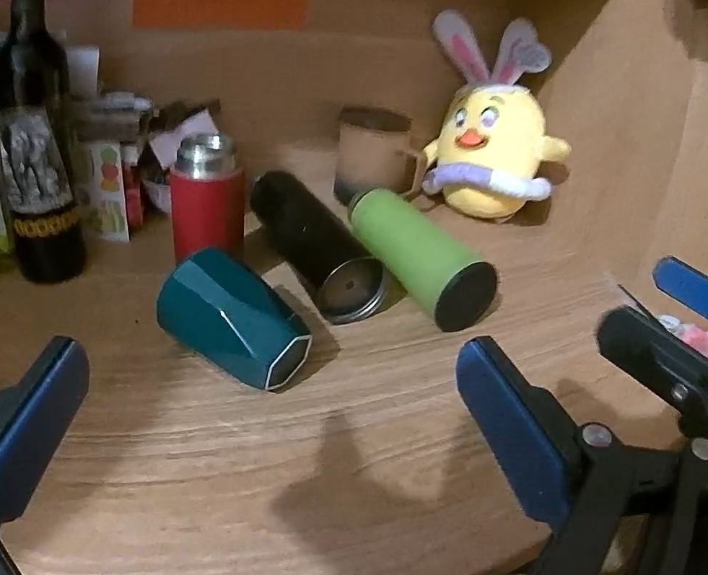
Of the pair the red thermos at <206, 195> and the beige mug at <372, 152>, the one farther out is the beige mug.
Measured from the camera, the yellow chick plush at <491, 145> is 0.500 metres away.
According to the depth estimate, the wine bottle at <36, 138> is 0.258 metres from the camera.
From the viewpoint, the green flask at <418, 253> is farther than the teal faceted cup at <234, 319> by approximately 0.107 metres.
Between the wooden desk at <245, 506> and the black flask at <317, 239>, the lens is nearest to the wooden desk.
